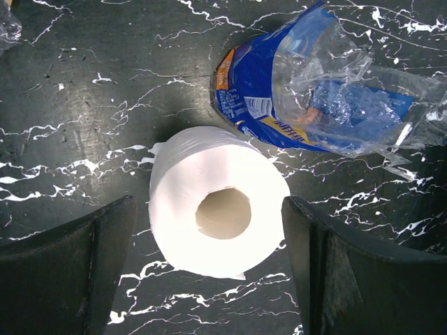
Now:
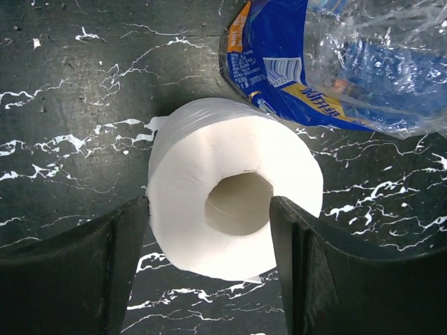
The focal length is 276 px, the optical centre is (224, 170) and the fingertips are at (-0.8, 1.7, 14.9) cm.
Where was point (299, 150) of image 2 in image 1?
[268, 172]
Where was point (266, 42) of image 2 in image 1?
[245, 84]
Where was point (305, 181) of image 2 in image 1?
[274, 195]
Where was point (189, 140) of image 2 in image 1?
[181, 165]
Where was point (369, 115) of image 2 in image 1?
[326, 140]
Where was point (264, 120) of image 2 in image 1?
[239, 147]
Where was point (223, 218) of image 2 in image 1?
[211, 225]
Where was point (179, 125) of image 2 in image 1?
[173, 152]
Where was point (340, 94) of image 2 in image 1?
[302, 125]
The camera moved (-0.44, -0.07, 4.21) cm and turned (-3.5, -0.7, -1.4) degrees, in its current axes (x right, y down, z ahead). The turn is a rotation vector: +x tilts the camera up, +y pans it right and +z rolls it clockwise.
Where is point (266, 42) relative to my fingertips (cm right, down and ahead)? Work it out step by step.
Same point in image 1: (245, 84)
Lens distortion: small
Without the rotation = (245, 84) rotated by (3.5, 0.7, 1.4) degrees = (251, 66)
Shift in y = 66 − 42 = 24 px
Pixels from centre = 66 − 170 = -104 px
Depth = (focal length × move down − pixels from centre × move ahead) ÷ shift = (276 × (-0.07) − (-104) × 4.21) ÷ 24 = (-19.32 − (-437.84)) ÷ 24 = 418.52 ÷ 24 = 17.4 cm
Right of the camera = (x − centre x) × depth ÷ focal length = (266 − 224) × 17.4 ÷ 276 = 2.6 cm
Down from the camera = (y − centre y) × depth ÷ focal length = (42 − 170) × 17.4 ÷ 276 = -8.1 cm
Offset = (right, down, depth) − fingertips = (2.6, -8.1, 17.4) − (-0.8, 1.7, 14.9) = (3.4, -9.8, 2.5) cm
Is that point where the fingertips would close? no
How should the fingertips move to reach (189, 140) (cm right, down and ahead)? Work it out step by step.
Same point in image 1: (181, 165)
Lens distortion: small
Without the rotation = (181, 165) rotated by (3.5, 0.7, 1.4) degrees = (185, 147)
Shift in y = 147 − 140 = 7 px, too small to triangulate
Depth ≈ 13.7 cm
Right of the camera = (x − centre x) × depth ÷ focal length = (189 − 224) × 13.7 ÷ 276 = -1.7 cm
Down from the camera = (y − centre y) × depth ÷ focal length = (140 − 170) × 13.7 ÷ 276 = -1.5 cm
Offset = (right, down, depth) − fingertips = (-1.7, -1.5, 13.7) − (-0.8, 1.7, 14.9) = (-0.9, -3.2, -1.2) cm
Is that point where the fingertips would close? no
